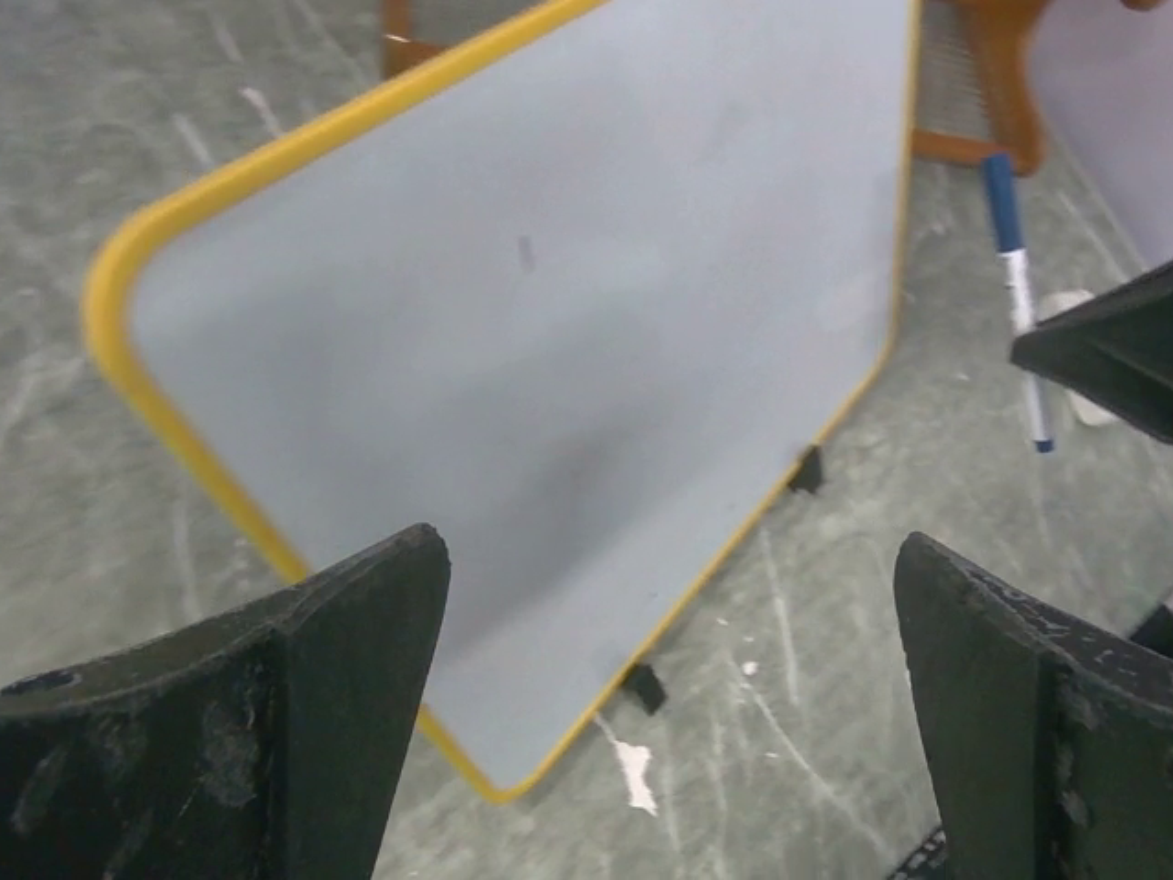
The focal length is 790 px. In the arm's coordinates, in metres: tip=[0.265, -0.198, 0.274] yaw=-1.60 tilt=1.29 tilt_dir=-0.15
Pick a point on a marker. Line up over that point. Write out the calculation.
Marker: pixel (1023, 294)
Going straight down, the gripper lands at: (515, 645)
Offset right in the picture ~ 0.208 m
Offset up in the picture ~ 0.164 m
Picture right, in the arm's axes = (cos(yaw), sin(yaw)) = (cos(-1.60), sin(-1.60)) = (-0.029, -1.000)
Picture up, in the arm's axes = (-sin(yaw), cos(yaw)) = (1.000, -0.029)
Move = offset right * picture right + offset up * picture up = 0.208 * (-0.029, -1.000) + 0.164 * (1.000, -0.029) = (0.158, -0.213) m
New position = tip + move = (0.265, -0.198) + (0.158, -0.213) = (0.423, -0.411) m
Distance to move = sqrt(0.158**2 + (-0.213)**2) = 0.265 m
Lined up already (within 0.02 m)? 0.265 >= 0.02, so no
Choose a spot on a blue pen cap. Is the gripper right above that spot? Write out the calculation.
Blue pen cap: pixel (1001, 178)
Going straight down, the gripper lands at: (515, 645)
Offset right in the picture ~ 0.182 m
Offset up in the picture ~ 0.204 m
Picture right, in the arm's axes = (cos(yaw), sin(yaw)) = (cos(-1.60), sin(-1.60)) = (-0.029, -1.000)
Picture up, in the arm's axes = (-sin(yaw), cos(yaw)) = (1.000, -0.029)
Move = offset right * picture right + offset up * picture up = 0.182 * (-0.029, -1.000) + 0.204 * (1.000, -0.029) = (0.199, -0.188) m
New position = tip + move = (0.265, -0.198) + (0.199, -0.188) = (0.464, -0.386) m
Distance to move = sqrt(0.199**2 + (-0.188)**2) = 0.274 m
Lined up (within 0.02 m)? 0.274 >= 0.02, so no
